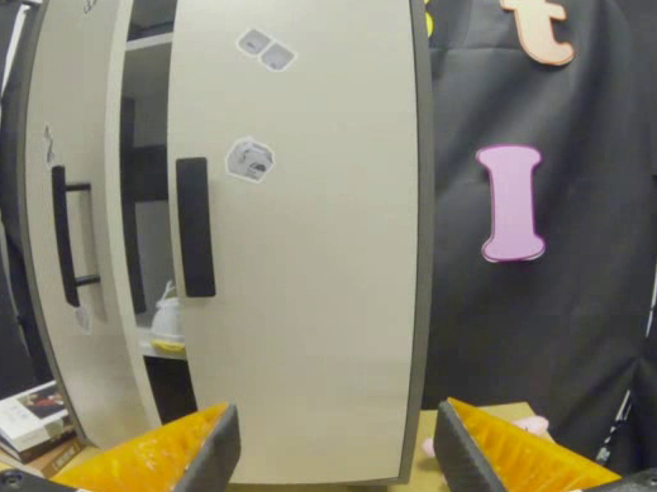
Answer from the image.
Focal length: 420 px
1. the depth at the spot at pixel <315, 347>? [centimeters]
41.2 centimeters
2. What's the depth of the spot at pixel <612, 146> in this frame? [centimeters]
82.5 centimeters
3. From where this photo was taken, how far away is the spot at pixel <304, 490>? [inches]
22.7 inches
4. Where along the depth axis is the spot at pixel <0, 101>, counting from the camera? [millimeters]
846 millimeters
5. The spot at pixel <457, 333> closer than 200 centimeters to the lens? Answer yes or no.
yes
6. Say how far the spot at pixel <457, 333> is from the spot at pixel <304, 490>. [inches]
22.6 inches
